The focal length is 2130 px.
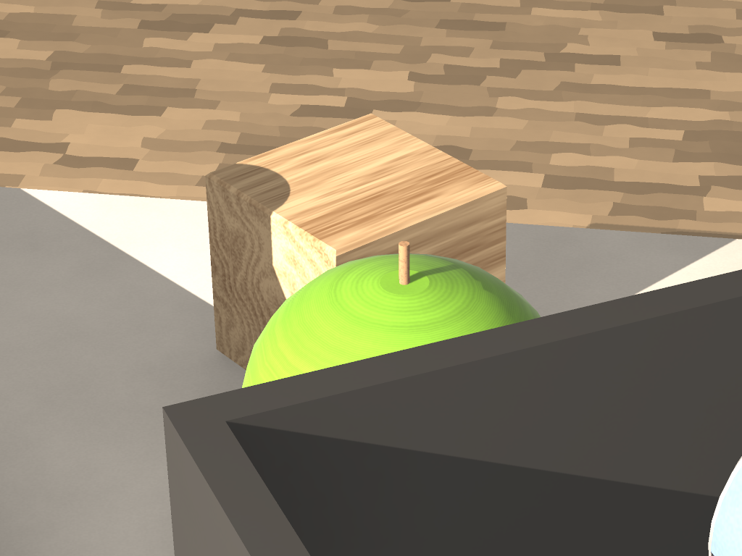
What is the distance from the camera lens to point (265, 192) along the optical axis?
22.16 inches

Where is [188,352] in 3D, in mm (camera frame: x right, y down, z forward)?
(-52, 21, 603)

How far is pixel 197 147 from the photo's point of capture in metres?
2.32

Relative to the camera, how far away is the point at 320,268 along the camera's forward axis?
54.3 cm

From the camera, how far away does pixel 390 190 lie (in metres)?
0.56

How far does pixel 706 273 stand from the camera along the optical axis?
25.03 inches

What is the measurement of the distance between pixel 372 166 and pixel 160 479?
10.1cm

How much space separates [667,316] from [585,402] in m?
0.02

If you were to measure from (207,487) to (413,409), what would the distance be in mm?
46

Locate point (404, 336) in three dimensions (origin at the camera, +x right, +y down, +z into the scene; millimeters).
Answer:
(8, 13, 476)

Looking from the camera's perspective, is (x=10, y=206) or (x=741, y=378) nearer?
(x=741, y=378)

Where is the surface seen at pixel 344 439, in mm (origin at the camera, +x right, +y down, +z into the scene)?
(-5, 28, 372)

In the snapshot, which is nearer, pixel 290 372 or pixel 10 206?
pixel 290 372

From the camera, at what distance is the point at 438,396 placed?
0.38 m

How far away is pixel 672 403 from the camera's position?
0.40 metres

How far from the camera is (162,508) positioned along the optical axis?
0.54m

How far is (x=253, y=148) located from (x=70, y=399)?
1.75m

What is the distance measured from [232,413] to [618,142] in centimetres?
198.2

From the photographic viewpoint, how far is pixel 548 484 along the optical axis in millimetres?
396

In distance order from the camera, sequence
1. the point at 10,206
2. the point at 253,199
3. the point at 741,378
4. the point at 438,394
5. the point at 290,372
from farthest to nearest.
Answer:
the point at 10,206 → the point at 253,199 → the point at 290,372 → the point at 741,378 → the point at 438,394

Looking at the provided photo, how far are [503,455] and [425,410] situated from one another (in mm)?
21

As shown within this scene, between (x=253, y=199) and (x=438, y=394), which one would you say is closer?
(x=438, y=394)

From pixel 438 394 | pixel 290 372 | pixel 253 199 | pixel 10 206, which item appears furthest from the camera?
pixel 10 206
